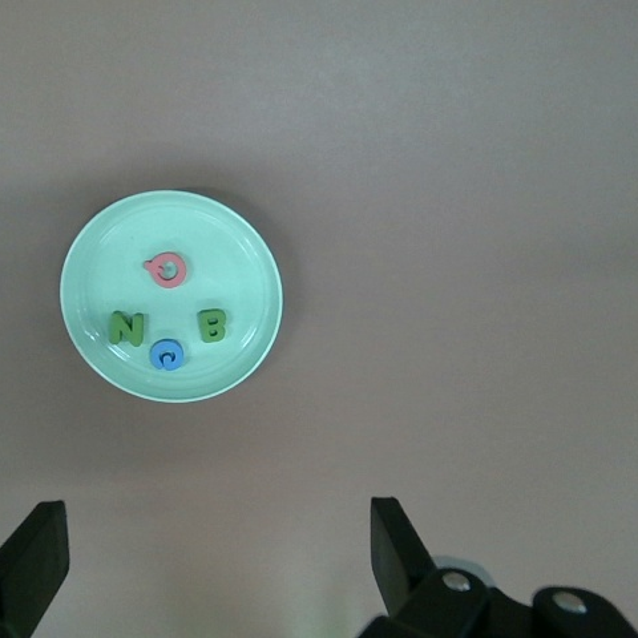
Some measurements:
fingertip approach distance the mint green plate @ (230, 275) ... 0.32 metres
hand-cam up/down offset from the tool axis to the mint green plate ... 0.06 metres up
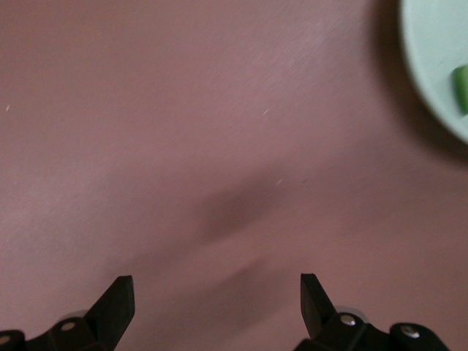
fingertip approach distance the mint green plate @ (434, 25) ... 0.04 metres
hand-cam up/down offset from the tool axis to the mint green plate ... 0.16 metres up
